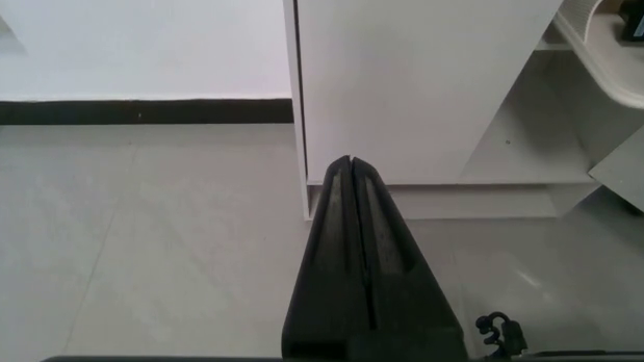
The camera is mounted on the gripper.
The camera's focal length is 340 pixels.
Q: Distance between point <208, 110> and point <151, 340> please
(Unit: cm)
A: About 43.5 centimetres
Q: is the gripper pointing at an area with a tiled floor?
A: Yes, there's a pale, glossy tiled floor in view.
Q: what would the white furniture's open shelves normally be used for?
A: They're for storing or displaying things.
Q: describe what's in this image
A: A black gripper reaches out over a pale shiny floor toward a white cabinet with open shelves on its right, with a white wall and dark baseboard on the left and a small black object at the lower right.
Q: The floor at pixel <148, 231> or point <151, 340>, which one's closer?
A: Point <151, 340>
